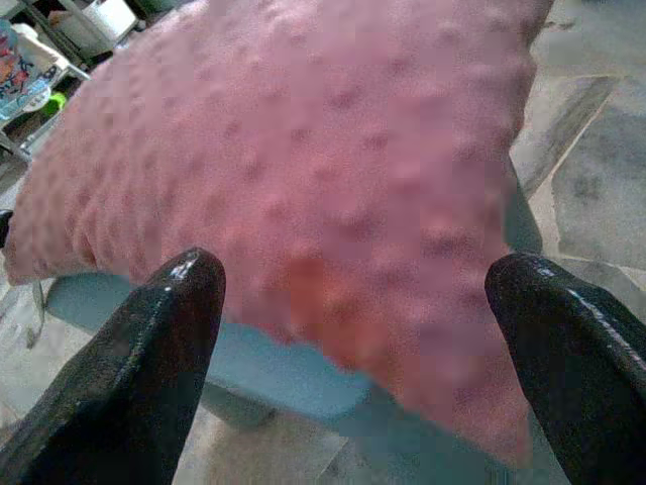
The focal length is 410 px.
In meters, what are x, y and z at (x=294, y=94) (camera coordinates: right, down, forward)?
(-0.012, -0.056, 0.158)

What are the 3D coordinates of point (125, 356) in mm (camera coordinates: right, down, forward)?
(-30, 17, 62)

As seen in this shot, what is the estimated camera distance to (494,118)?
15.2 cm

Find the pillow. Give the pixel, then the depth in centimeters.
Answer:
[333, 182], 13.9 centimeters

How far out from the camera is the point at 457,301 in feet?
0.42

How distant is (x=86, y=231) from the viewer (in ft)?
0.77

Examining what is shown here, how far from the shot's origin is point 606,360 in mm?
63

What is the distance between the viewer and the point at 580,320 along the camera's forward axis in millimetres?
69

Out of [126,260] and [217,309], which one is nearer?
[217,309]

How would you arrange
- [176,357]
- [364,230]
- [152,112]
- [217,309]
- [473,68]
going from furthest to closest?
[152,112] > [473,68] > [364,230] > [217,309] > [176,357]

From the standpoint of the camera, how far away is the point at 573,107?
2.246 ft

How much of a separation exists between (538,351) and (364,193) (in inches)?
2.81

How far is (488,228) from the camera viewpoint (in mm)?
140

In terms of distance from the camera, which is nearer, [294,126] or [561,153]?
[294,126]

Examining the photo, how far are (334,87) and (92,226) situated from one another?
161mm

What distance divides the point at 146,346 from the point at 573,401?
73 millimetres

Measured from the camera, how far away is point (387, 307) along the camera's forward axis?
4.97 inches

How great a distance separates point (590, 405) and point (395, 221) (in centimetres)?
7.5
